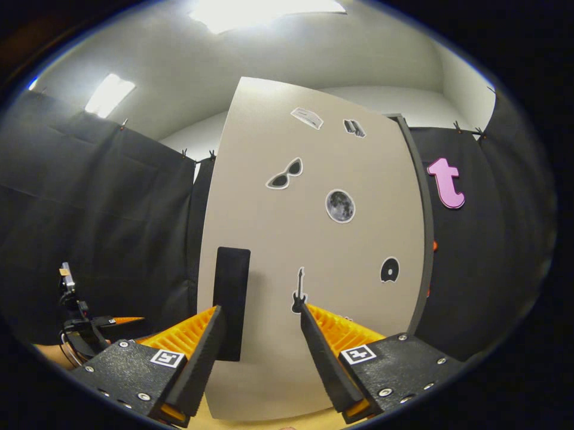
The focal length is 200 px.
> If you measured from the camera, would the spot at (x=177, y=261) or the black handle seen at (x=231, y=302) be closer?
black handle seen at (x=231, y=302)
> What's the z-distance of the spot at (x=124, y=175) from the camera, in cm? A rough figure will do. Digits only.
77
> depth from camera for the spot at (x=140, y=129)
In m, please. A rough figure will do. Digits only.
1.54
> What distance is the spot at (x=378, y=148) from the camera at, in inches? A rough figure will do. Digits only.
10
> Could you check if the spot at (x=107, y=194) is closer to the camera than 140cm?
Yes.
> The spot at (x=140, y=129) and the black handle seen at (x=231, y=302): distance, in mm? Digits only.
2470
